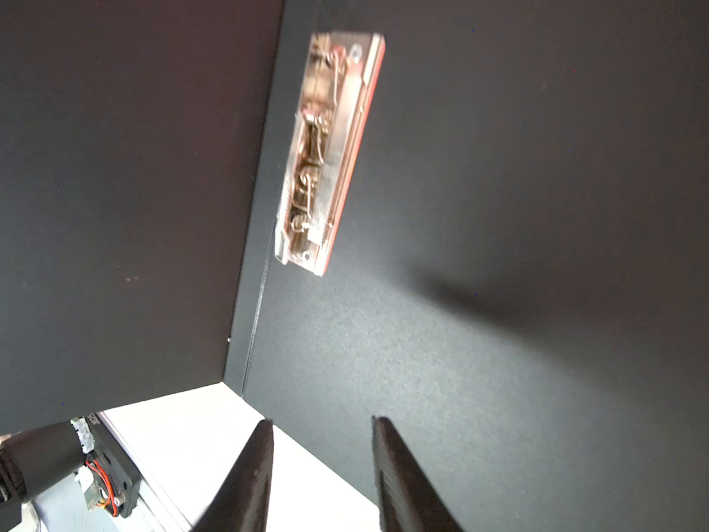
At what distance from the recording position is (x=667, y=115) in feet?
0.314

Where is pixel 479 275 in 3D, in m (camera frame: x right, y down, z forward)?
(0.048, 0.004, 0.123)

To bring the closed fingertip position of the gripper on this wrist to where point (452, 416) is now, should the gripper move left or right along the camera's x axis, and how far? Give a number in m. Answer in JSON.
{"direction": "right", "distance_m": 0.055}

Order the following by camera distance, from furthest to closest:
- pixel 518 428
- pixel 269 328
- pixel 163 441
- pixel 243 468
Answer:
1. pixel 163 441
2. pixel 269 328
3. pixel 518 428
4. pixel 243 468

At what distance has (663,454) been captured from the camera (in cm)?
11.3

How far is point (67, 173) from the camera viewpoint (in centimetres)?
9.8

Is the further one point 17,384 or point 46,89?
point 17,384

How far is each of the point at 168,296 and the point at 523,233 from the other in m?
0.161

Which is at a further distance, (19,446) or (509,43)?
(19,446)

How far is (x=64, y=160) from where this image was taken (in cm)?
9.5

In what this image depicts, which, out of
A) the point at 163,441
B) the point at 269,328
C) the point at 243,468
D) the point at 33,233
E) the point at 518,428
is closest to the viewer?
the point at 243,468

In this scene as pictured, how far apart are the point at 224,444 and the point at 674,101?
27.9 centimetres

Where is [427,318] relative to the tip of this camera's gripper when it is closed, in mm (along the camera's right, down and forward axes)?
(43, -29, 41)

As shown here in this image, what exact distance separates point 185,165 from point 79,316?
7.9cm

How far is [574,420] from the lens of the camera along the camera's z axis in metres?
0.121

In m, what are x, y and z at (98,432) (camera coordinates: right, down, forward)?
(-0.278, 0.170, 0.292)

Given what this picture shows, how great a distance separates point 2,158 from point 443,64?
0.501 ft

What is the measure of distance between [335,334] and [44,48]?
148 millimetres

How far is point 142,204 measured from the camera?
0.119 meters

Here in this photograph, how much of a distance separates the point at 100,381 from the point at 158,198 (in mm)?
95

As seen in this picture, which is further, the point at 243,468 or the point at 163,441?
the point at 163,441

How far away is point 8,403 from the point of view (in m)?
0.113

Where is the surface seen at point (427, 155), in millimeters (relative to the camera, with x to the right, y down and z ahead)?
(27, -40, 120)

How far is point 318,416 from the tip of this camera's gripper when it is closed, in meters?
0.082

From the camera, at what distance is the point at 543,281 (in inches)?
4.56

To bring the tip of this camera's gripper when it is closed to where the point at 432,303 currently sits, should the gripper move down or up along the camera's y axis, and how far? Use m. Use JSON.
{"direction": "up", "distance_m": 0.035}

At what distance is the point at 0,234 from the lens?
0.299 ft
